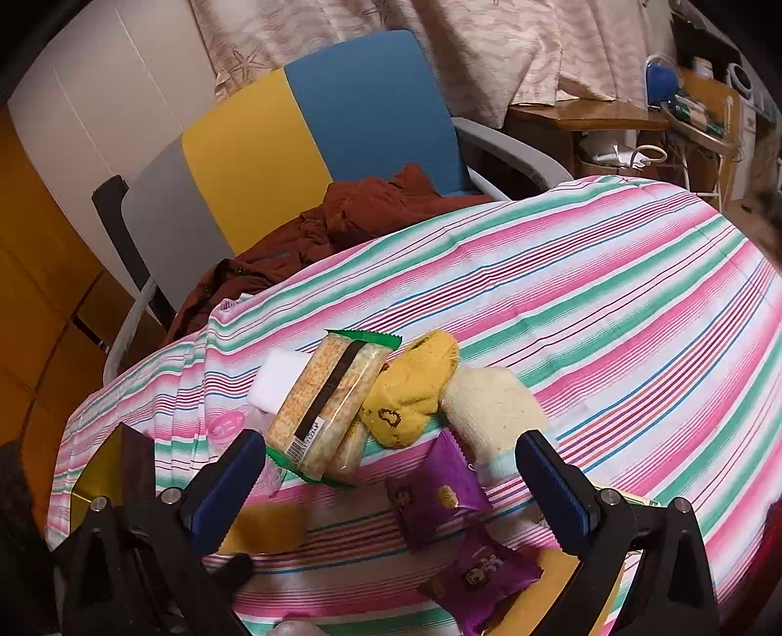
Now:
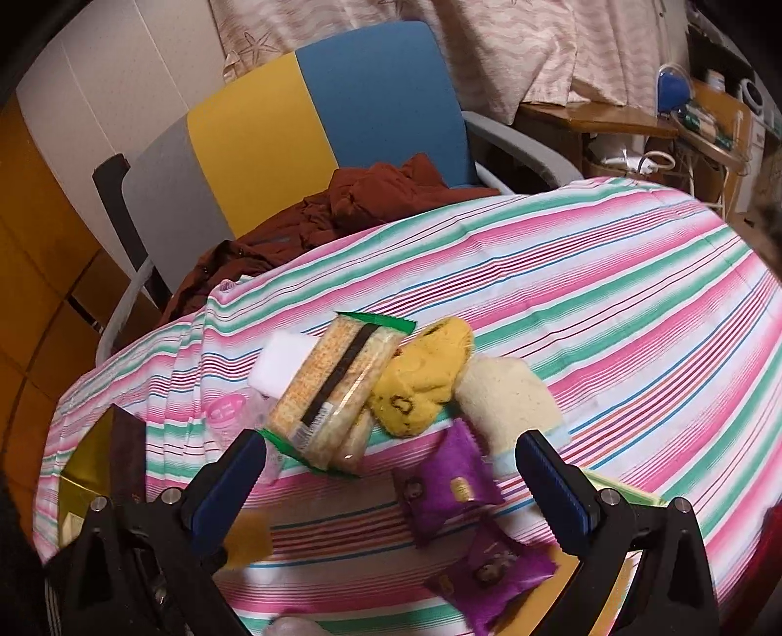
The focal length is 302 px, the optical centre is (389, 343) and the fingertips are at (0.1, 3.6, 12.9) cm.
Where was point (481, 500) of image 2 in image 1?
[468, 507]
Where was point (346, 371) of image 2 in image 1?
[335, 388]
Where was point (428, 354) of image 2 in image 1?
[412, 368]
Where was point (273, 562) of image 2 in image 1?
[274, 569]
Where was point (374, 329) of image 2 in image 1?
[361, 346]
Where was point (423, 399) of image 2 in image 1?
[409, 412]
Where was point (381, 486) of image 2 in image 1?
[375, 495]
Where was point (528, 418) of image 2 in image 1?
[511, 426]
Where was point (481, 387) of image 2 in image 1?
[463, 398]
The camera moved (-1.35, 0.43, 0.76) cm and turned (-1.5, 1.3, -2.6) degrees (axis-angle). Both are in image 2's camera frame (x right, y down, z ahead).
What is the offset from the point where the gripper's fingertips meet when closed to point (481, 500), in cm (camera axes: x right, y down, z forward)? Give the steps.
Match in image 1: (468, 507)
Lens distortion: too large to triangulate
Depth ≈ 14.0 cm
Right of the camera ≈ 4.9 cm
Down from the camera ≈ 8.4 cm
Offset = (right, down, depth) − fingertips = (4.9, 8.4, 14.0) − (0.1, 3.6, 12.9) = (4.8, 4.8, 1.1) cm
Between the fingers? no
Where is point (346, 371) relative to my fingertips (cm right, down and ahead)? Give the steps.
Match in image 1: (335, 388)
Lens distortion: small
Corrected for the turn = (335, 388) rotated by (1.5, -1.3, 2.6) degrees = (326, 377)
Parallax in x = 326 − 346 = -20 px
Pixels from centre = 326 − 389 = -63 px
Depth = (focal length × move right − pixels from centre × move ahead) / parallax = (302 × (-1.35) − (-63) × 0.76) / (-20) = (-407.7 − (-47.88)) / (-20) = -359.82 / (-20) = 18.0 cm
Right of the camera = (x − centre x) × depth / focal length = (346 − 389) × 18.0 / 302 = -2.6 cm
Down from the camera = (y − centre y) × depth / focal length = (371 − 343) × 18.0 / 302 = 1.7 cm
Offset = (right, down, depth) − fingertips = (-2.6, 1.7, 18.0) − (0.1, 3.6, 12.9) = (-2.7, -1.9, 5.1) cm
Between the fingers? no
